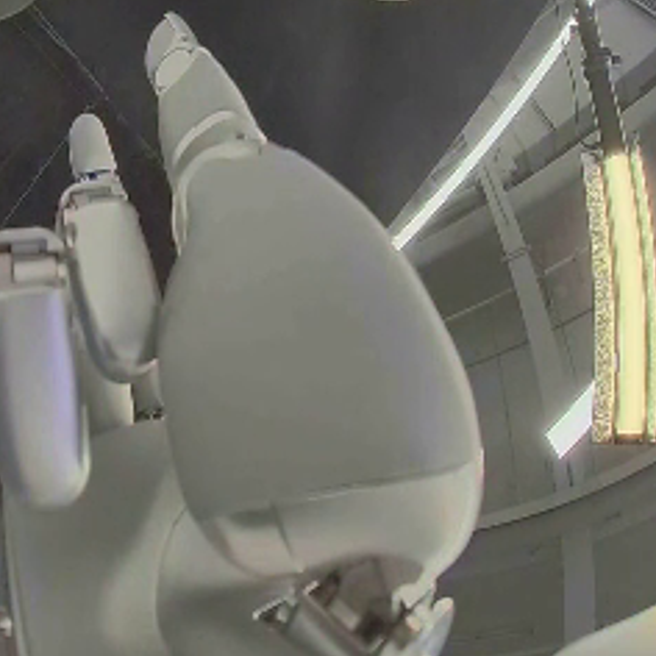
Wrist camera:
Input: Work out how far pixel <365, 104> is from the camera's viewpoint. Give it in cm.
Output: 104.1cm
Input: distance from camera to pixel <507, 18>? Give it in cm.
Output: 95.8cm
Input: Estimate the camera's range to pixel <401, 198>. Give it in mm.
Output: 1310mm
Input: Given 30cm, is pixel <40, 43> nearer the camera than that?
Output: No
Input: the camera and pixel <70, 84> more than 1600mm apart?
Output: No
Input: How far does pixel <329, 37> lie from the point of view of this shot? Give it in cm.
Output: 88.0cm
